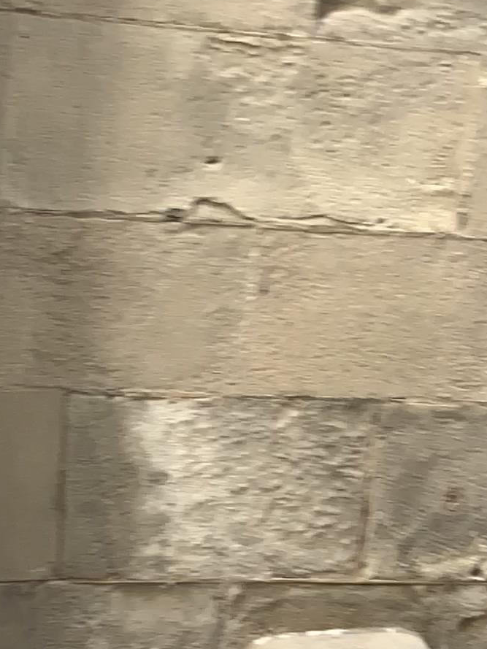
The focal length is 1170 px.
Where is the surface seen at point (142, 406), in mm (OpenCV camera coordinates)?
(-172, 140, 1972)

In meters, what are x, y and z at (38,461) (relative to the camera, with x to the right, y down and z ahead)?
(-0.35, 0.23, 1.95)

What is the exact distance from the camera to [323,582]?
7.00ft

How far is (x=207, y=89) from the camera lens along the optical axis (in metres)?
1.88

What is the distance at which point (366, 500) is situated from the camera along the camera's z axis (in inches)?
83.5

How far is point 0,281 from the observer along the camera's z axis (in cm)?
187

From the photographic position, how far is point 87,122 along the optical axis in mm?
1841

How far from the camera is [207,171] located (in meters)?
1.91

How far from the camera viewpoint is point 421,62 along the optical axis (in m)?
1.96

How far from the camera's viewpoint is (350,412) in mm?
2073

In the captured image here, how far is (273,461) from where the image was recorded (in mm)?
2058

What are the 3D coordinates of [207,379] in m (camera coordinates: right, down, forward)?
(-0.06, 0.09, 1.99)
